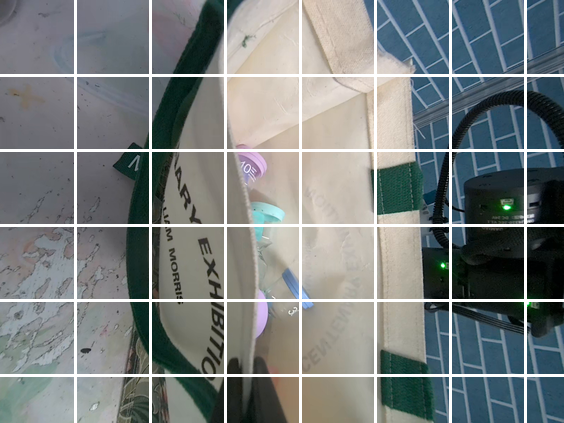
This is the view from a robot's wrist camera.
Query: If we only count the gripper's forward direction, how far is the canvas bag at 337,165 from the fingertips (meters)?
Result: about 0.171 m
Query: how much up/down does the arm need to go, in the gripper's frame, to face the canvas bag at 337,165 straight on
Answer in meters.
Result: up by 0.025 m
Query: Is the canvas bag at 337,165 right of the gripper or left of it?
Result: right
